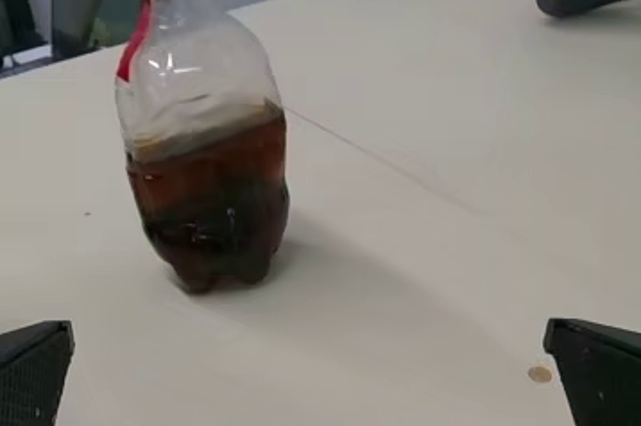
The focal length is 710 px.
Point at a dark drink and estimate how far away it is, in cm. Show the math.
Location: (208, 199)
Endpoints: (118, 120), (281, 95)
Span in pixels = √((281 - 118)² + (120 - 95)²) = 165 px
Physical span ≈ 7.0 cm
Depth = focal length × physical span / span in pixels = 710 × 7.0 / 165 = 30.1 cm
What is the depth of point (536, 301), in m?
0.305
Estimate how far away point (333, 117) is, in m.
0.483
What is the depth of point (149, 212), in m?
0.309
